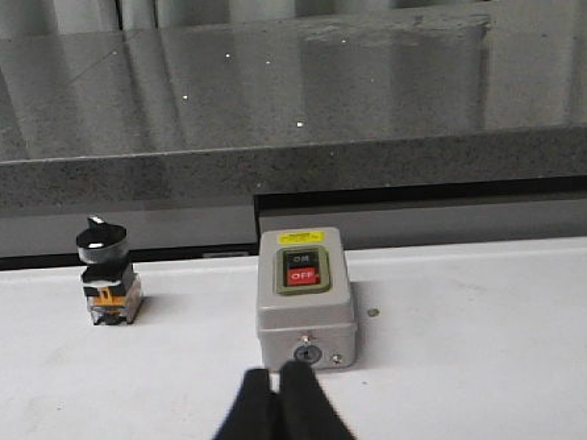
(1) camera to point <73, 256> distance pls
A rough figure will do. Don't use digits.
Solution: five hundred twenty millimetres
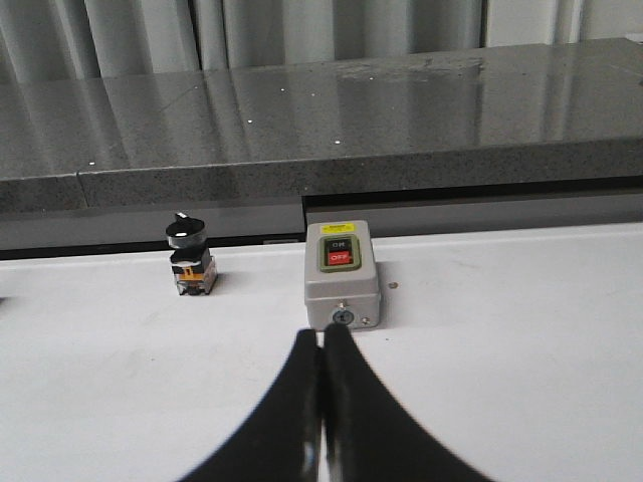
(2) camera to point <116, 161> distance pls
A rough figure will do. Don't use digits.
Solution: five hundred three millimetres
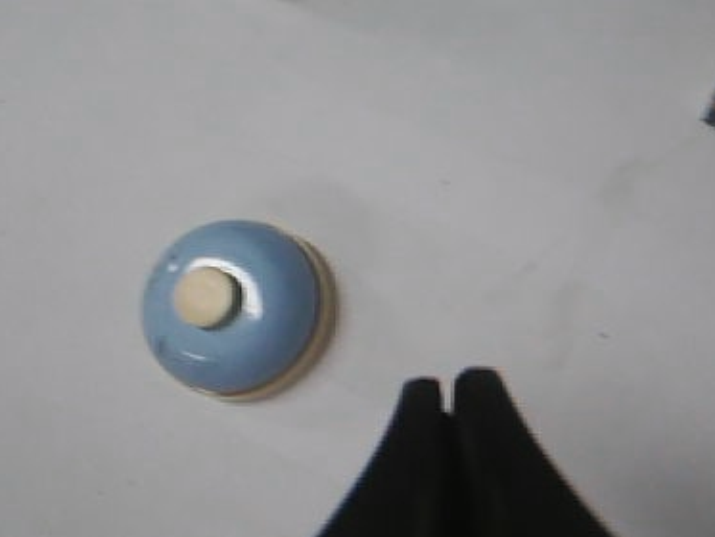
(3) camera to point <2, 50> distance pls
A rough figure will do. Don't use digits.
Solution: three hundred fifty-six millimetres
